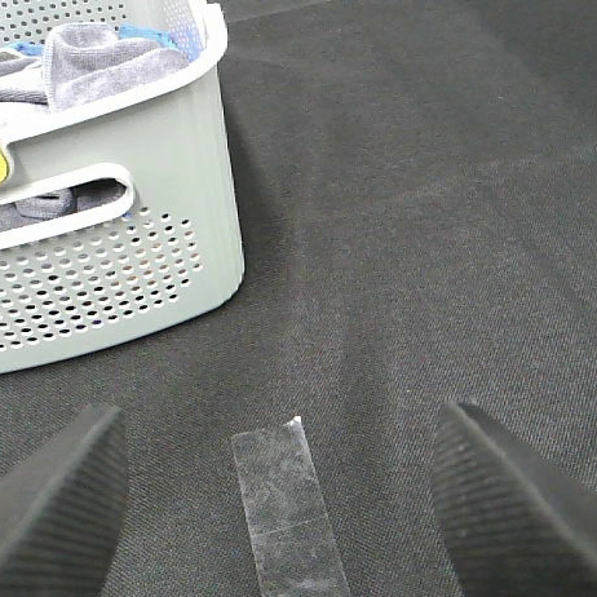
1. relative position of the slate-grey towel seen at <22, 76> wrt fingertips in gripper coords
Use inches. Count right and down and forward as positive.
[-7.1, -1.8, +15.4]
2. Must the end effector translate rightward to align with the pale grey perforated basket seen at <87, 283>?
No.
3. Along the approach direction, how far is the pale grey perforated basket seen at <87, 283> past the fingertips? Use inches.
10.2
